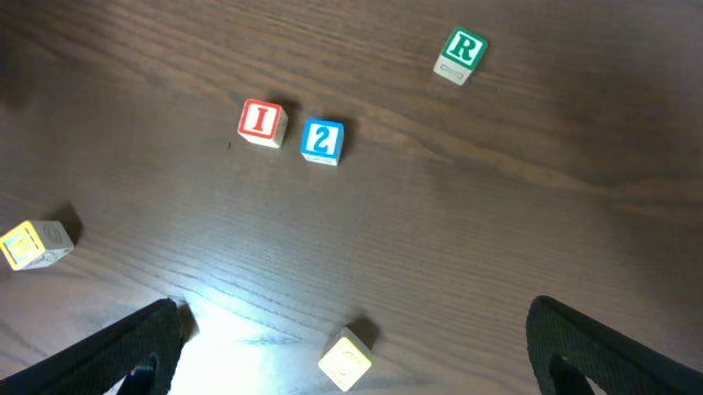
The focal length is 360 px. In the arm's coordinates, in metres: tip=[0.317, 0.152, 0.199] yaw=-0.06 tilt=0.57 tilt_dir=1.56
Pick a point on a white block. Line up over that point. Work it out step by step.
White block: pixel (265, 116)
Going straight down, the gripper lands at: (356, 271)
Offset right in the image ≈ -0.075 m
Offset up in the image ≈ 0.124 m
Image right, in the arm's axes = (cos(yaw), sin(yaw)) = (cos(-0.06), sin(-0.06)) = (0.998, -0.060)
Image up, in the arm's axes = (-sin(yaw), cos(yaw)) = (0.060, 0.998)
Move = offset right · image right + offset up · image up = -0.075 · (0.998, -0.060) + 0.124 · (0.060, 0.998) = (-0.067, 0.128) m
Goal = tip + move = (0.317, 0.152) + (-0.067, 0.128) = (0.250, 0.280) m
Length of the move = √((-0.067)² + 0.128²) = 0.144 m
Already lined up (within 0.02 m)? 0.144 ≥ 0.02, so no
